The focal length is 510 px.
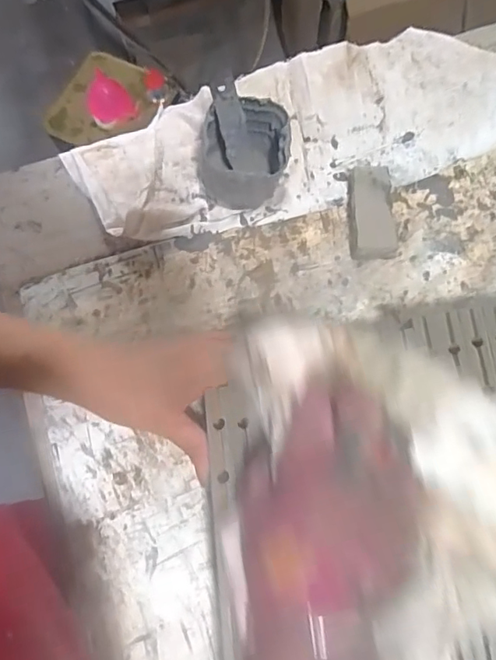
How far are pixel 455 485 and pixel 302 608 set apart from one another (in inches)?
4.46

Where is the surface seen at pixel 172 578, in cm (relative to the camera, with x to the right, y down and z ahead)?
(-5.2, 17.2, 35.1)

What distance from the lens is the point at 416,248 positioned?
0.407 m

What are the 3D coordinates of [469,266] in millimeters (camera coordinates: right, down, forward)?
(174, -50, 402)

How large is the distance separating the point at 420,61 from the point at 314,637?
446 mm

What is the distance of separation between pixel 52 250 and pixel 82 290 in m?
0.046

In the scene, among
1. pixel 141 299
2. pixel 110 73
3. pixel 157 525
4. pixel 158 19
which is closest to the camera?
pixel 157 525

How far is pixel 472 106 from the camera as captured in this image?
425mm

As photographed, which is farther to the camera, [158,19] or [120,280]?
[158,19]

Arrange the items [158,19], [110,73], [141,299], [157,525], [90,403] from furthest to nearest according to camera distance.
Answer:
[158,19] > [110,73] > [141,299] > [157,525] > [90,403]

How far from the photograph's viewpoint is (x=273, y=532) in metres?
0.253

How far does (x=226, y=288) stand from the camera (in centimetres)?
40.3

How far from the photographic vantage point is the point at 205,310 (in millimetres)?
400

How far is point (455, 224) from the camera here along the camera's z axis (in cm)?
41.1

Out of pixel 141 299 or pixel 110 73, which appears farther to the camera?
pixel 110 73

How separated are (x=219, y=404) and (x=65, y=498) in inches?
5.58

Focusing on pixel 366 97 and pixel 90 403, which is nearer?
pixel 90 403

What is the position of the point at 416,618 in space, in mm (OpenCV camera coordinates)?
(85, 146, 257)

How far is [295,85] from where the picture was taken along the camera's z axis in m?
0.441

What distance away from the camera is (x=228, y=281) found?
0.404 metres

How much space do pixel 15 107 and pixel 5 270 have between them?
1.555 m

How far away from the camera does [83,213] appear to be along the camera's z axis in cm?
42.9

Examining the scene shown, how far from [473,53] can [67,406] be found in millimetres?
440
